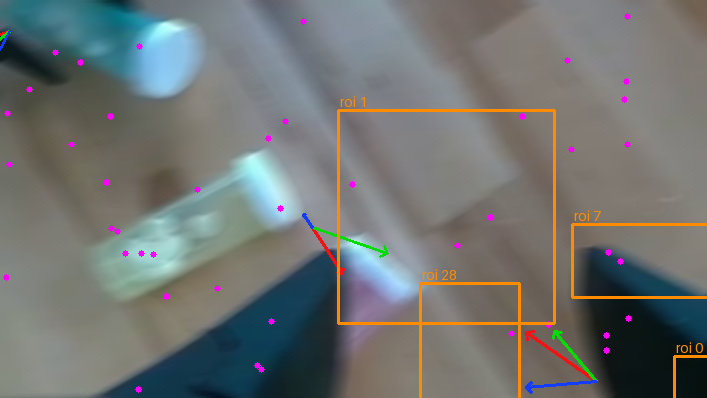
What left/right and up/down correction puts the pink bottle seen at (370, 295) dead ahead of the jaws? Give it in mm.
You'd go 26 millimeters to the left and 58 millimeters down.
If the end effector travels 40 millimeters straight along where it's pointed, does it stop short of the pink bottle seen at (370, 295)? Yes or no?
Yes
